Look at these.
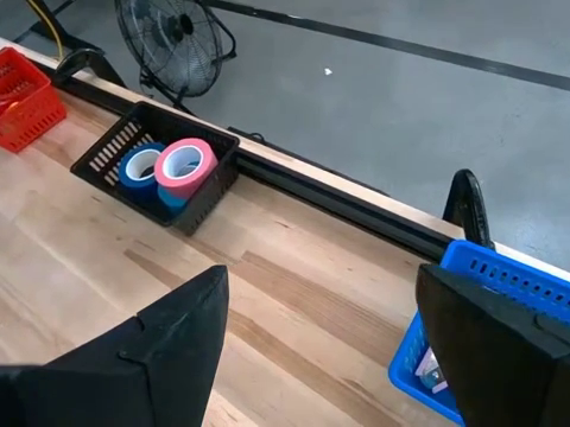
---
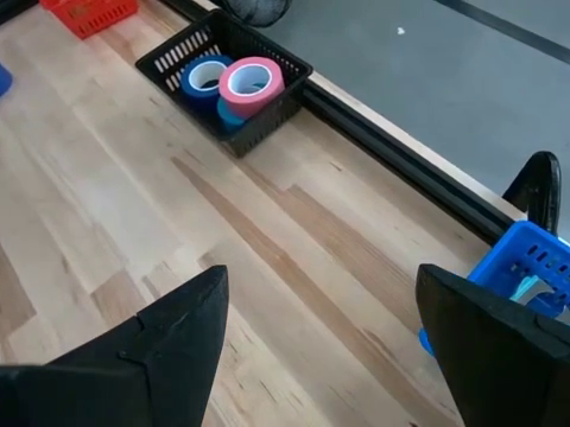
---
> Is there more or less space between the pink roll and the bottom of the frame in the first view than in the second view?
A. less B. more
A
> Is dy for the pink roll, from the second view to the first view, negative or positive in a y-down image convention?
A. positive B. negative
A
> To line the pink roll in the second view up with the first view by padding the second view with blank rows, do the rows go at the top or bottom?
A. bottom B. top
B
